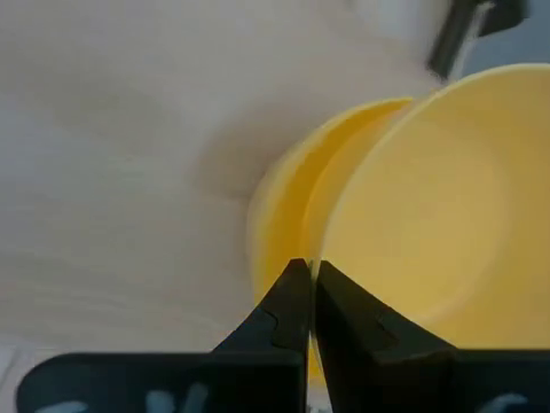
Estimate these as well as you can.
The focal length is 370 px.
Which is closer: point column 296, row 329, point column 240, row 20?
point column 296, row 329
Which is closer: point column 87, row 56, point column 274, row 360?
point column 274, row 360
Based on this photo, what's the distance between point column 87, row 56 and point column 274, row 360 (centimetres)? Roughly is fine. Spell it out.
thirty centimetres
Is point column 68, row 344 more distant from the camera than 10 centimetres? Return a boolean.
true
What is the distance between the camera and point column 97, row 293 (centimetres)? Roughly is fine. Spell it out.
twenty-nine centimetres
What depth would a depth sensor at the camera report for point column 80, row 221 (centimetres)? Roughly is fine. Spell it out.
twenty-eight centimetres
Find the real distance, not the image one, between point column 68, row 344 and point column 296, row 329. Give it in centimetres. Roughly is fine. Spell it out.
twenty-nine centimetres
